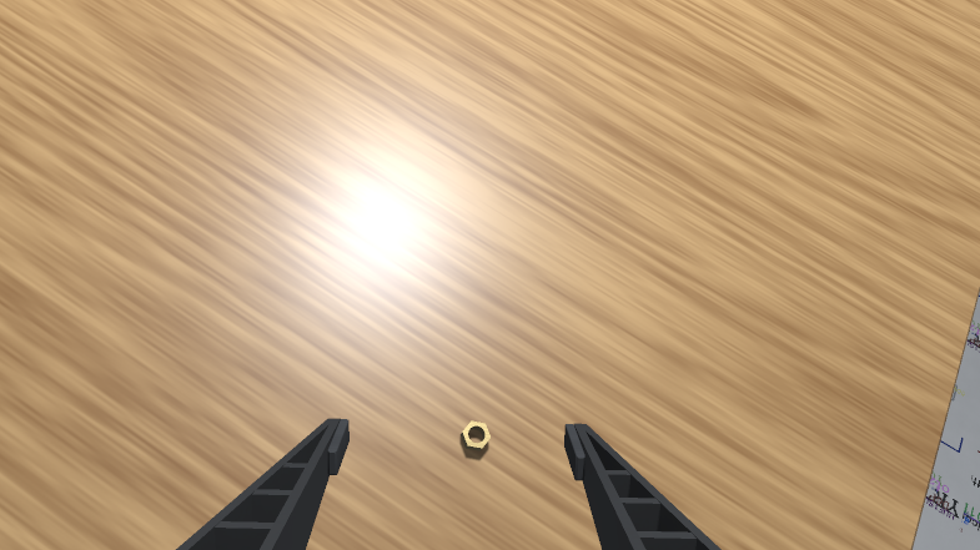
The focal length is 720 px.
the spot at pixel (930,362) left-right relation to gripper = Right
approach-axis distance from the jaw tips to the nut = 8.7 cm
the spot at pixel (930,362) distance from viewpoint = 32.4 cm
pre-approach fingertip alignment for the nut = Right 0.4 cm, down 4.3 cm
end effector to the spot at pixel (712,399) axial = 11.9 cm
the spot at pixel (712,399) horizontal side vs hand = Right
